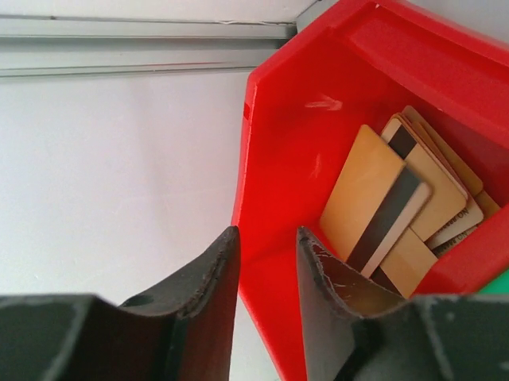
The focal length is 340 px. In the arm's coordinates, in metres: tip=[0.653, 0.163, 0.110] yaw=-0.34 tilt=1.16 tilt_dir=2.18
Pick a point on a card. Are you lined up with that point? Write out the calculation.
Card: at (380, 194)
Spot straight below the gripper: (389, 203)
Gap right in the picture: about -0.007 m
Gap up in the picture: about 0.003 m
Picture right, in the arm's axes = (cos(yaw), sin(yaw)) = (cos(-0.34), sin(-0.34)) = (0.943, -0.333)
Picture up, in the arm's axes = (-sin(yaw), cos(yaw)) = (0.333, 0.943)
Move = gap right * picture right + gap up * picture up = -0.007 * (0.943, -0.333) + 0.003 * (0.333, 0.943) = (-0.006, 0.005) m
New position = tip + move = (0.653, 0.163) + (-0.006, 0.005) = (0.647, 0.168) m
Distance to move = sqrt((-0.006)^2 + 0.005^2) = 0.008 m
Lined up (within 0.02 m)? 0.008 < 0.02, so yes
